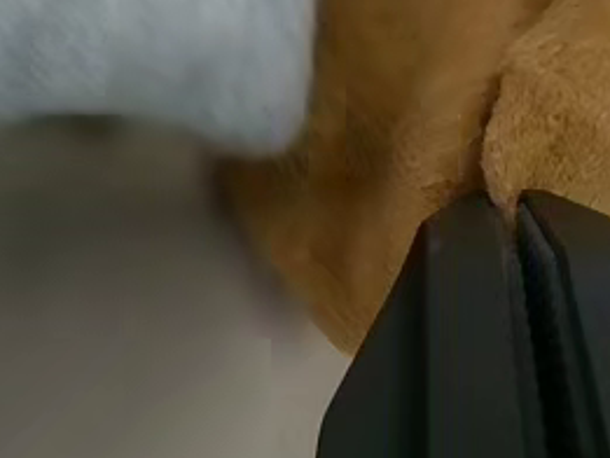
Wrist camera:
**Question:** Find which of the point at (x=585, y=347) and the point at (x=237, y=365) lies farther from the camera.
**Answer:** the point at (x=237, y=365)

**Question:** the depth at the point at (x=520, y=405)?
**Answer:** 65mm

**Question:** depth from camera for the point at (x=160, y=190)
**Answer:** 110mm

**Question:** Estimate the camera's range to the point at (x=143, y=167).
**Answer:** 109mm

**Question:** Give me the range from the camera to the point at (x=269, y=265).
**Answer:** 119mm

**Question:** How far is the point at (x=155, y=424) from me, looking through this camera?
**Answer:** 104mm

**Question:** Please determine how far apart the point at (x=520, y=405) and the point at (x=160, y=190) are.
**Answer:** 58mm

